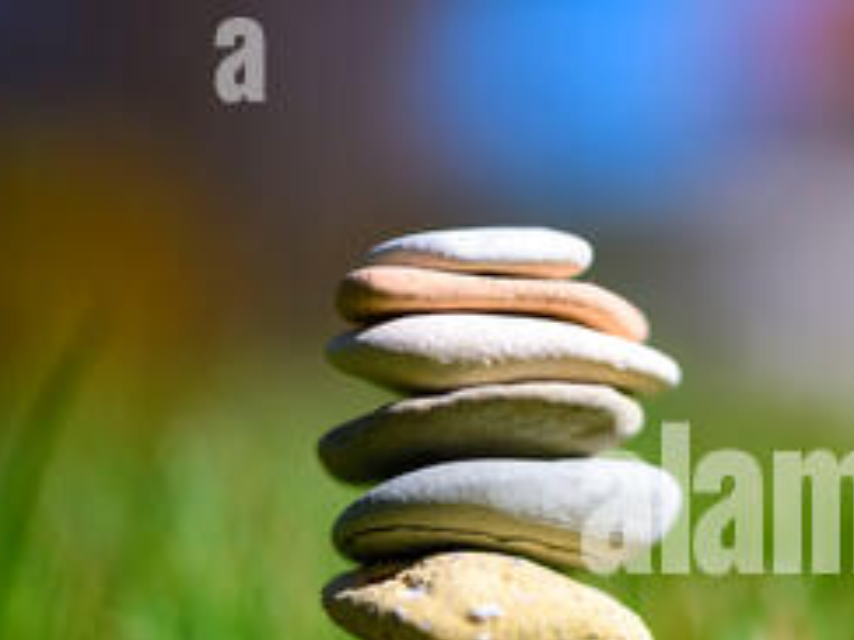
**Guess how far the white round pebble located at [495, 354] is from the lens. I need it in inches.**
Approximately 14.5 in.

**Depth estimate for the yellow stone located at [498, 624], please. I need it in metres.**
About 0.363 m.

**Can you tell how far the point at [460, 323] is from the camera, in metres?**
It's roughly 0.368 m from the lens.

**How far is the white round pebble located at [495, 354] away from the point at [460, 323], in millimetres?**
8 mm

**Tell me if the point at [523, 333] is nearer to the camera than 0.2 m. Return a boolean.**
False

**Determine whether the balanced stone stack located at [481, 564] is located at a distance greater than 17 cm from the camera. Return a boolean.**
True

